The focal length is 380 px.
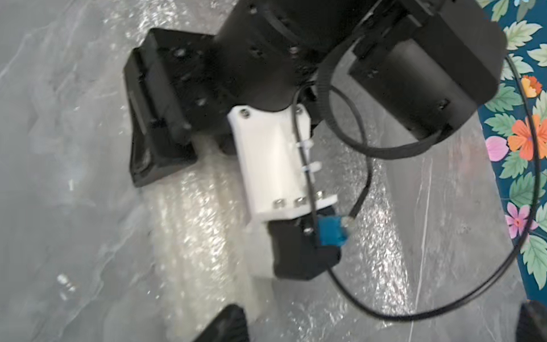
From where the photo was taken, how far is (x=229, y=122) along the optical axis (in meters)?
0.23

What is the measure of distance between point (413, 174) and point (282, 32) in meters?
0.37

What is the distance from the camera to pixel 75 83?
30.5cm

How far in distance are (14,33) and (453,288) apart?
49.9 cm

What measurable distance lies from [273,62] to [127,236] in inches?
6.73

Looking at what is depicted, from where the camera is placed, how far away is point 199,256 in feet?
1.07

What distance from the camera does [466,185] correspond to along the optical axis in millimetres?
558

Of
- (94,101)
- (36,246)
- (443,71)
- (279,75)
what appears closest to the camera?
(443,71)

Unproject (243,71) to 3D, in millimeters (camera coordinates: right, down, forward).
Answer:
(-15, -49, 207)

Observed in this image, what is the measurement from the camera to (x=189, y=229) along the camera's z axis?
32.7 centimetres

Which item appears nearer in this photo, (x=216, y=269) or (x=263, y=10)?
(x=263, y=10)

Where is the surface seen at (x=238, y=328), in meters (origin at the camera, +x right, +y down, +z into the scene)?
(-0.007, 0.037, 0.111)

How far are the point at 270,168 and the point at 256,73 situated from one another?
50 millimetres

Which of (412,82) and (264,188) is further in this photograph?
(264,188)

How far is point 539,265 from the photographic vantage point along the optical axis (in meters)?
0.55

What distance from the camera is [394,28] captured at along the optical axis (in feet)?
0.52

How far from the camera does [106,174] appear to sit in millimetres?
304

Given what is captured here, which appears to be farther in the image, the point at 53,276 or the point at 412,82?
the point at 53,276

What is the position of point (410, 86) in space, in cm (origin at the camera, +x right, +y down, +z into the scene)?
(6.4, -3.7, 16.7)

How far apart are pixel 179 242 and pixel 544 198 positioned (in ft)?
1.76

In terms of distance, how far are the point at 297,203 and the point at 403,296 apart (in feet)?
0.91

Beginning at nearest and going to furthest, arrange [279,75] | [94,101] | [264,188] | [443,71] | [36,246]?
1. [443,71]
2. [279,75]
3. [264,188]
4. [36,246]
5. [94,101]

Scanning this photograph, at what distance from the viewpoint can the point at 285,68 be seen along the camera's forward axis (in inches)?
7.69
